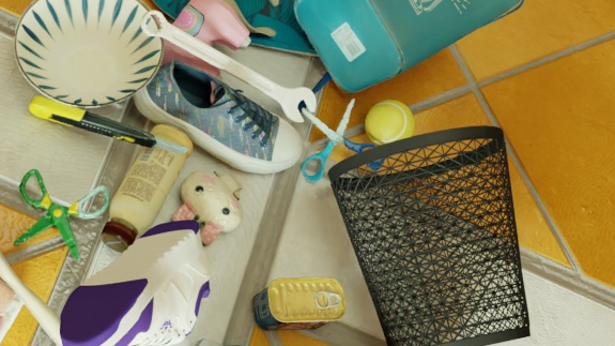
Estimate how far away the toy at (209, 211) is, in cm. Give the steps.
Edges: (206, 171), (206, 245)
Real span parallel to the image plane ≈ 9.1 cm
Span in pixels = 245 − 171 = 74 px
Focal length ≈ 980 px
Distance = focal length × real span ÷ span in pixels = 980 × 9.1 ÷ 74 = 120.5 cm
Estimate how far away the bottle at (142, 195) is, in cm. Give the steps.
Edges: (175, 127), (113, 249)
Real span parallel to the image plane ≈ 16.3 cm
Span in pixels = √((175 − 113)² + (249 − 127)²) = 137 px
Distance = focal length × real span ÷ span in pixels = 980 × 16.3 ÷ 137 = 116.6 cm
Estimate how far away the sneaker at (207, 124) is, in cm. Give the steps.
Edges: (151, 80), (298, 163)
Real span parallel to the image plane ≈ 20.8 cm
Span in pixels = √((298 − 151)² + (163 − 80)²) = 169 px
Distance = focal length × real span ÷ span in pixels = 980 × 20.8 ÷ 169 = 120.6 cm
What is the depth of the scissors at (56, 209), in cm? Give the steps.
Edges: (18, 186), (108, 208)
Real span parallel to the image plane ≈ 10.7 cm
Span in pixels = √((108 − 18)² + (208 − 186)²) = 93 px
Distance = focal length × real span ÷ span in pixels = 980 × 10.7 ÷ 93 = 112.8 cm
